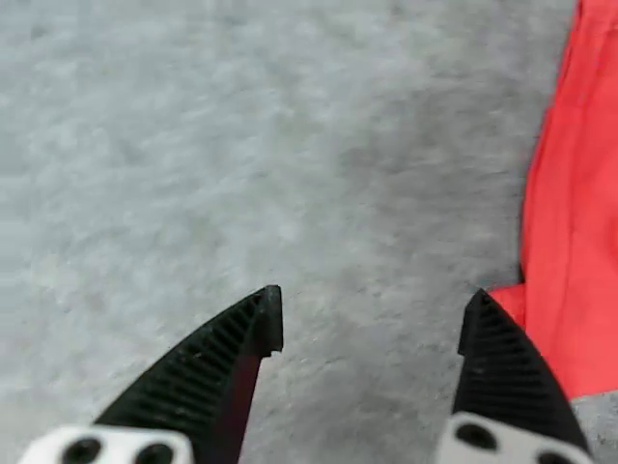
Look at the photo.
How distant is the red shirt at (575, 212) from point (578, 442)? No need to be exact.

0.17 meters

Need the closer of point (578, 442) and point (91, 246) to the camera.

Point (578, 442)

i need the depth for the red shirt at (575, 212)
No need to be exact.

0.21 meters

